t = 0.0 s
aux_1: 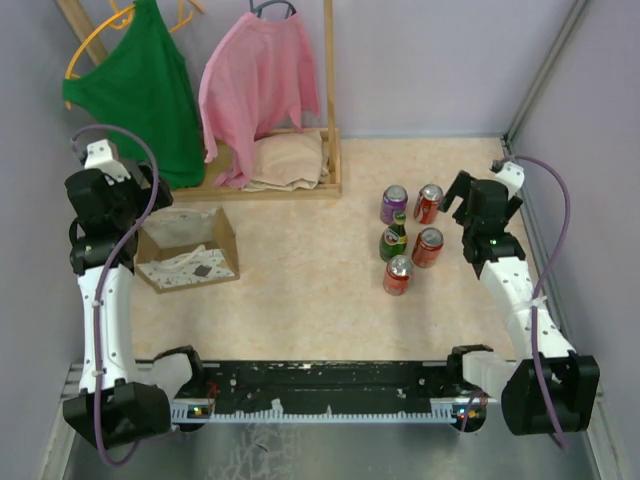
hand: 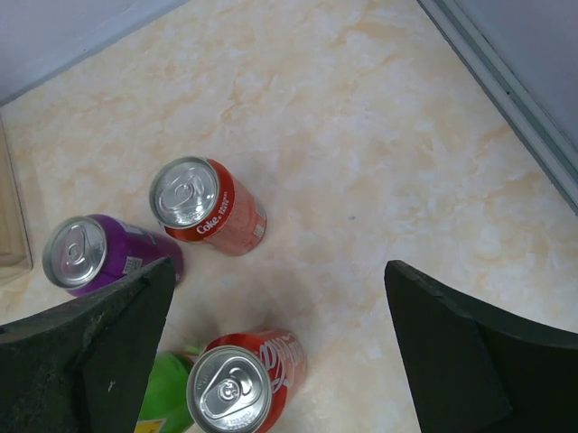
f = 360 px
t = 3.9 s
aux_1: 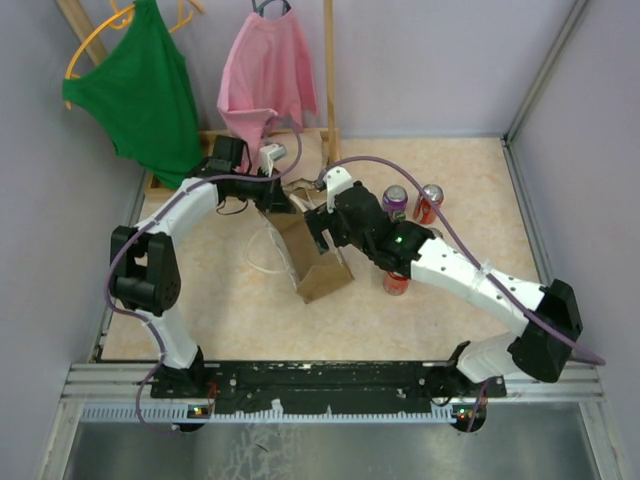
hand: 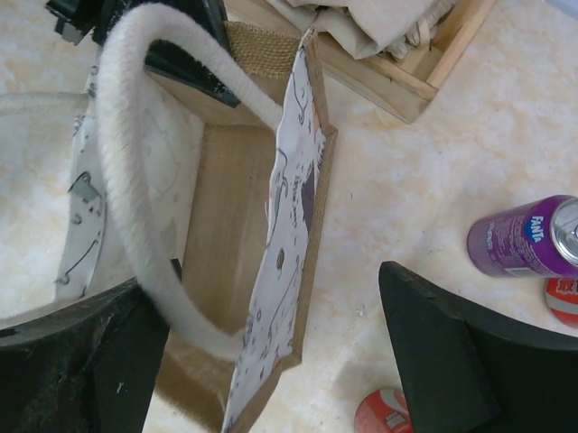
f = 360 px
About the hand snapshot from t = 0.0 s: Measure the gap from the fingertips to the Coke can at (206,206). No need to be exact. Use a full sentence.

The gap from the gripper tips to the Coke can at (206,206) is around 114 millimeters.

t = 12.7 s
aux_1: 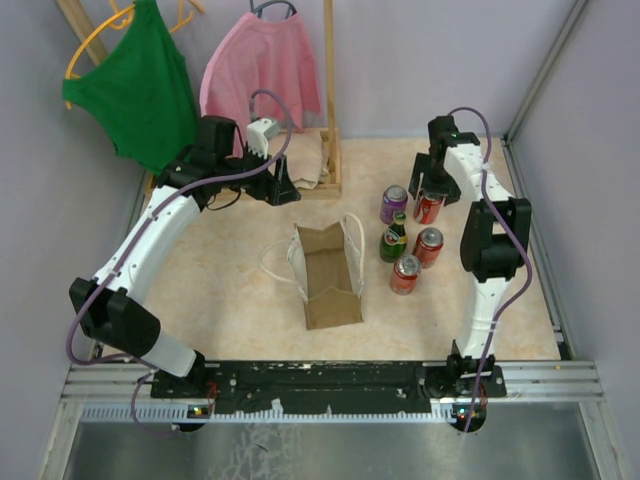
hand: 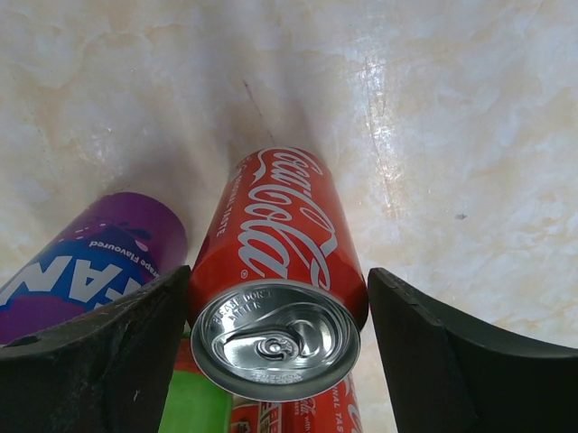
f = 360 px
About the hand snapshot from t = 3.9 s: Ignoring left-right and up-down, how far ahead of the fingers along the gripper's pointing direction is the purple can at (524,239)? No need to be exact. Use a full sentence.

The fingertips would come level with the purple can at (524,239) after a forward move of 84 millimeters.

